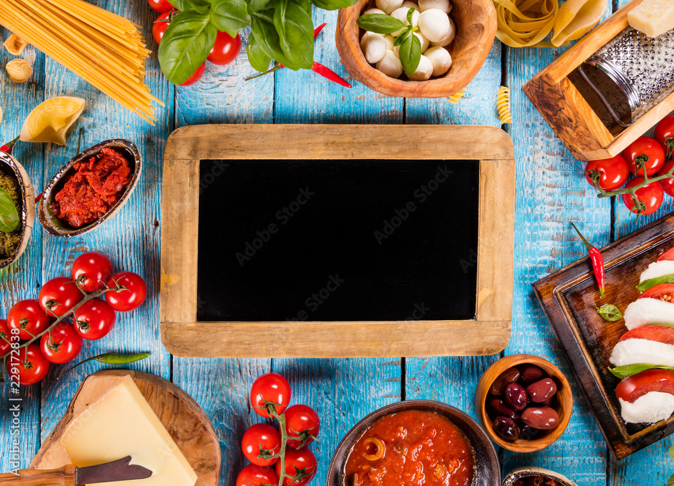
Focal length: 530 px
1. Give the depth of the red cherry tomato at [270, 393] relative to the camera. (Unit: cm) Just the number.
40.8
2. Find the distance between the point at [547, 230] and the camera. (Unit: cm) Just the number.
44.9
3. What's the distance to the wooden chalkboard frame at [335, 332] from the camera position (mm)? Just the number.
414
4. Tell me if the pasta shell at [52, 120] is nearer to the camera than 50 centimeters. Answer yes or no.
Yes.
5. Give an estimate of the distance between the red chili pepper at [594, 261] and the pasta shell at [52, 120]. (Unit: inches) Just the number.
17.7
